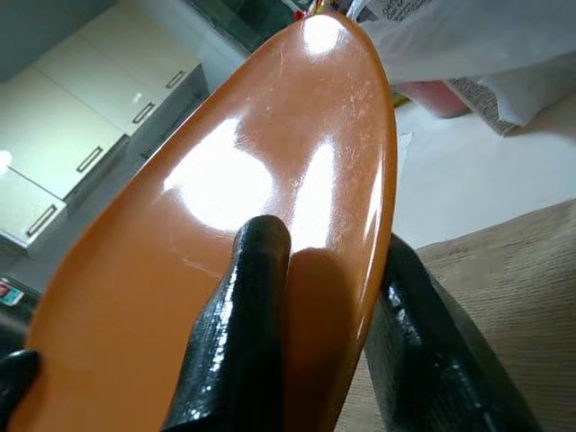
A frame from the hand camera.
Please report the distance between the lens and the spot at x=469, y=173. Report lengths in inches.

8.6

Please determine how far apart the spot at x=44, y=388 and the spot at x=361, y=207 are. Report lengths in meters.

0.208

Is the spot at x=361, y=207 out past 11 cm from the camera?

No.

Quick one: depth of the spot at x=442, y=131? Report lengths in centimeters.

28.2

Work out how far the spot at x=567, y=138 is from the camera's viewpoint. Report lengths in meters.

0.173

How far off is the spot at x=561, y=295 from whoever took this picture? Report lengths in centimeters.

12.2

